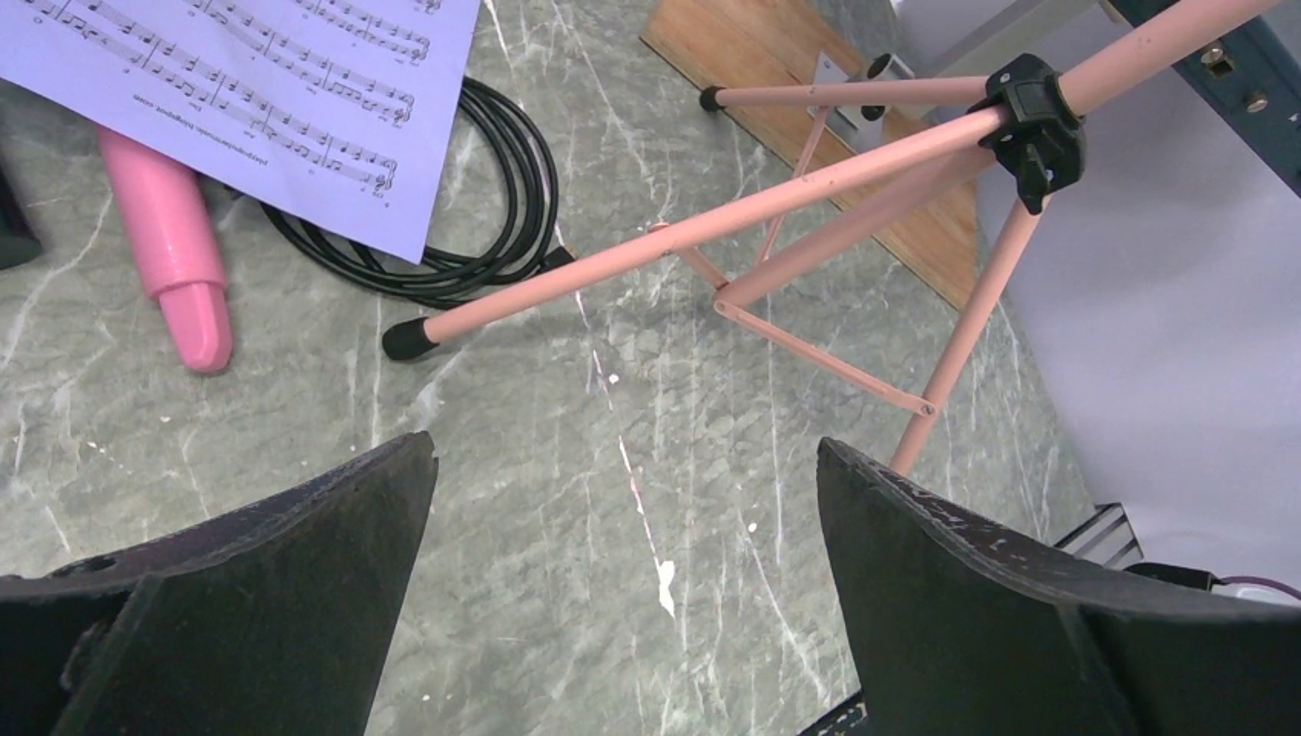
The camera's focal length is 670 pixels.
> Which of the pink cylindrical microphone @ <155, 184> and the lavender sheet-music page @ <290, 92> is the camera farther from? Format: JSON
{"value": "lavender sheet-music page"}
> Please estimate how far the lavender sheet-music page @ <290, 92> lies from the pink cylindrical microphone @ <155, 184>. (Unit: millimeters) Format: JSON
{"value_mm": 87}
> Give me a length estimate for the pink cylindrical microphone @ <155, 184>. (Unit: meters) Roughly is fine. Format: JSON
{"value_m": 0.10}
